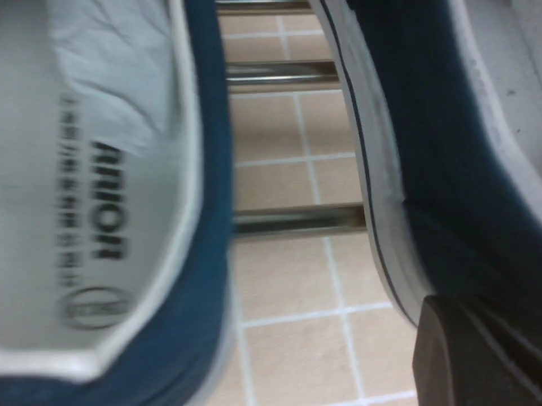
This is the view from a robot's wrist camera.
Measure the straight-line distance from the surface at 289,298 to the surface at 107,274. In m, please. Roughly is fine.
0.12 m
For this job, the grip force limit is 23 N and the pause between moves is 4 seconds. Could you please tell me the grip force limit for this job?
23 N
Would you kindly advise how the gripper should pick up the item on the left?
Pinch its rim gently
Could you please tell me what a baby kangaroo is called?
A baby kangaroo is called a joey.
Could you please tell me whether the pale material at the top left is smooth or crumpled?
Crumpled
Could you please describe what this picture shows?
Two dark blue shoes with light insides rest on metal rack bars above a beige tiled floor, with part of a dark gripper at the lower right.
